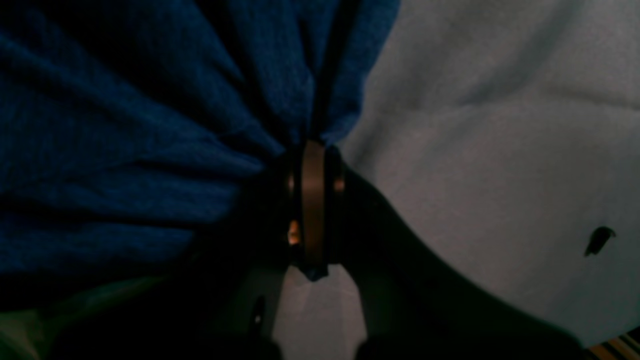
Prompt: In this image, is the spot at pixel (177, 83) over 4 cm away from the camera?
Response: Yep

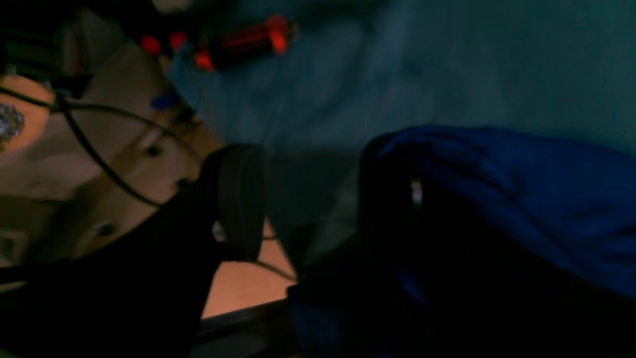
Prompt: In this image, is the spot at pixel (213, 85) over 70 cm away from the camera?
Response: Nope

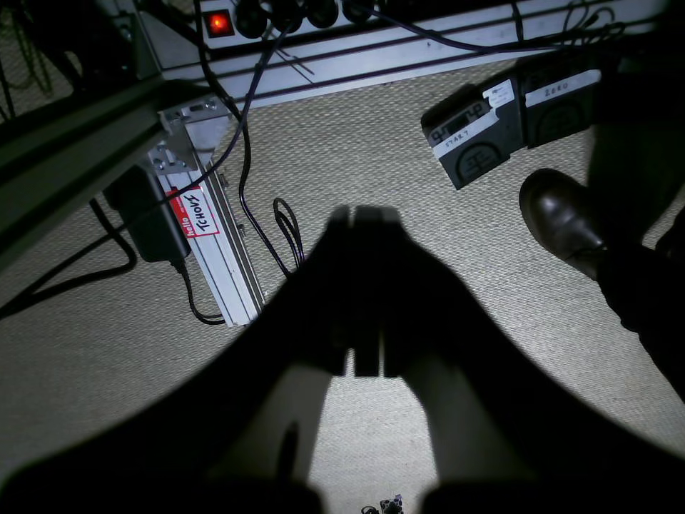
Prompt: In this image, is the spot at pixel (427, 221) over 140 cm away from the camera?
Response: Nope

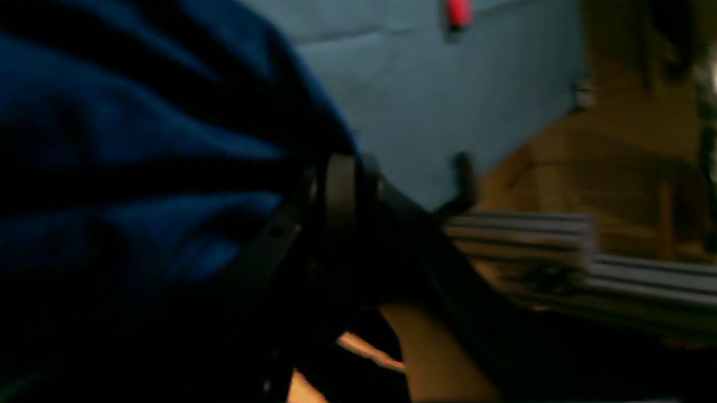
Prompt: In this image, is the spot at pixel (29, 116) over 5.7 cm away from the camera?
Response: Yep

